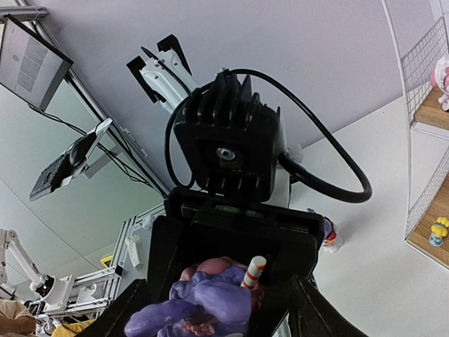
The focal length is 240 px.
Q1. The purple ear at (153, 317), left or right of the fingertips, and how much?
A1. Maybe 2.6 centimetres to the left.

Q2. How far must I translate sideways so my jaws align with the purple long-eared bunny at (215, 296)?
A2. 0.1 centimetres to the left.

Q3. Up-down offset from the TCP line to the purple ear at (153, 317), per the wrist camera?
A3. Move 0.3 centimetres down.

